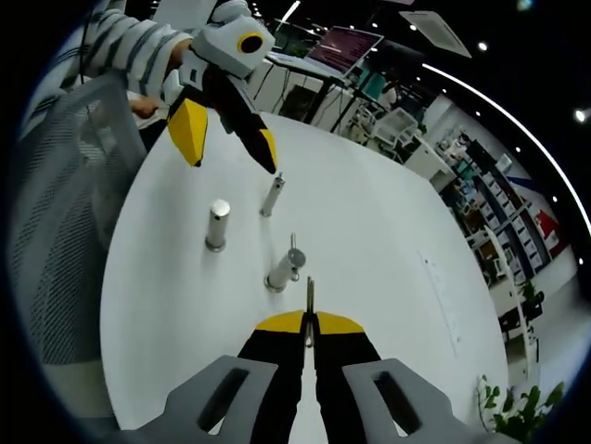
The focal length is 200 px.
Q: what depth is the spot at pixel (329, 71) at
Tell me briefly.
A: Maybe 0.556 metres.
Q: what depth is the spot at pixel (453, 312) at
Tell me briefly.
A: Maybe 0.326 metres.
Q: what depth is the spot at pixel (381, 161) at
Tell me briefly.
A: Maybe 0.676 metres.
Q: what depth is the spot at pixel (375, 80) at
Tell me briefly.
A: Maybe 1.374 metres.
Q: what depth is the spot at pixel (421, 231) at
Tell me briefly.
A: Maybe 0.474 metres.
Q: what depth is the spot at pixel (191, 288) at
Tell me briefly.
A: Maybe 0.176 metres.
